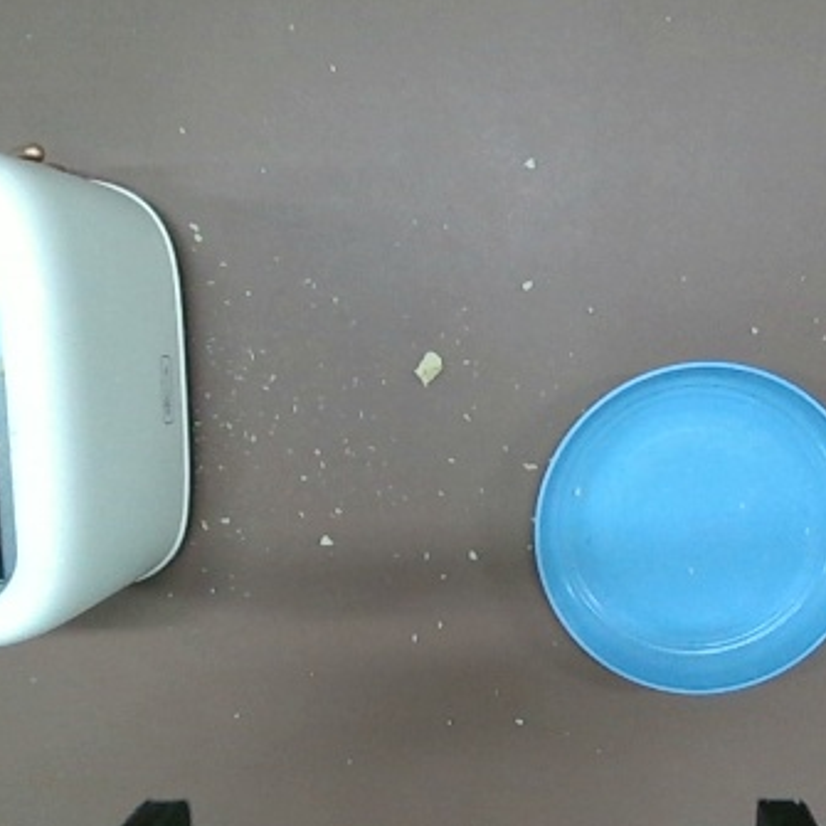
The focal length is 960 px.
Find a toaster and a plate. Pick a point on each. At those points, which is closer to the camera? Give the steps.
Toaster: pixel (18, 277), depth ≈ 40.0 cm
Plate: pixel (703, 511), depth ≈ 57.8 cm
Compare the depths: 40.0 < 57.8
Closer to the camera: toaster
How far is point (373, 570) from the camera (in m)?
0.583
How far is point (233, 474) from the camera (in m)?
0.573
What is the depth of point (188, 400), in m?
0.565
